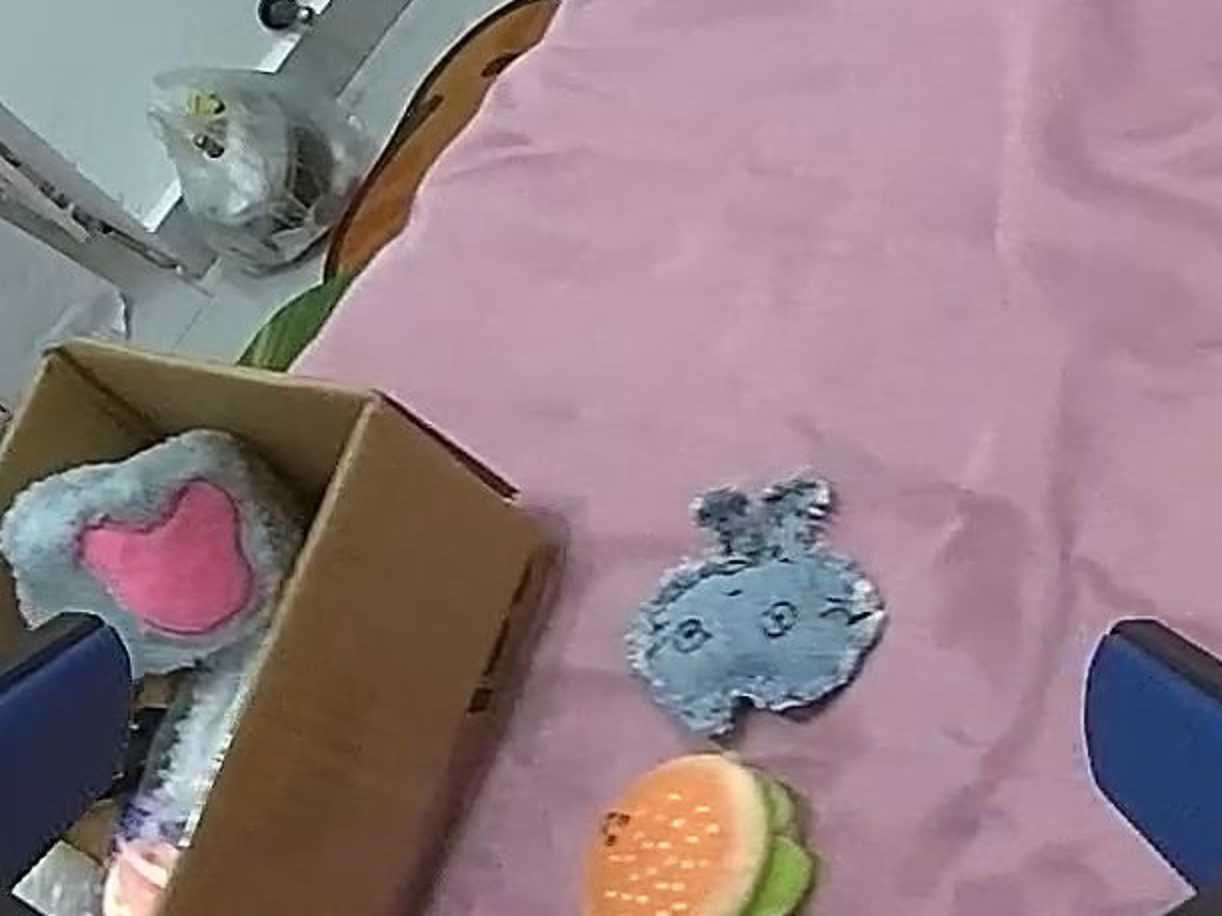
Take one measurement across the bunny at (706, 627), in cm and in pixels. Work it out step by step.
Actual size ≈ 6.4 cm
Edges: (627, 665), (853, 558)
Size in pixels = √((853 - 627)² + (665 - 558)²) = 250 px
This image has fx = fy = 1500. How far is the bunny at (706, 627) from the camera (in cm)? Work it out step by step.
Distance = focal length × actual size / size in pixels = 1500 × 6.4 / 250 = 38.4 cm
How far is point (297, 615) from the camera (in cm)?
34.4
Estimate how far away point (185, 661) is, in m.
0.41
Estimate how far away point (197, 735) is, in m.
0.41
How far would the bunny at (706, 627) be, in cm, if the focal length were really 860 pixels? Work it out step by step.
Distance = focal length × actual size / size in pixels = 860 × 6.4 / 250 = 22.0 cm
